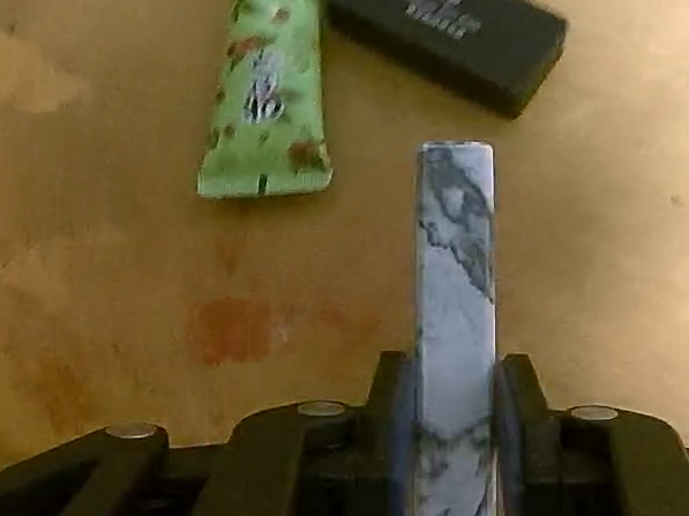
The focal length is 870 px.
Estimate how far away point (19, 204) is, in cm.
24.3
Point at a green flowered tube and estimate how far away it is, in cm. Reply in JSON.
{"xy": [271, 45], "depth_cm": 24.6}
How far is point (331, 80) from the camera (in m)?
0.260
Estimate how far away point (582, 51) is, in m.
0.263
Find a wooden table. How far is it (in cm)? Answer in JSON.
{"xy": [4, 114], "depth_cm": 25.8}
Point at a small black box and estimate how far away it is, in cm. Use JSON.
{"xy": [448, 22], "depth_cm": 25.1}
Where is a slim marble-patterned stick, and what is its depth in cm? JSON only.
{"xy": [456, 288], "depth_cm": 12.3}
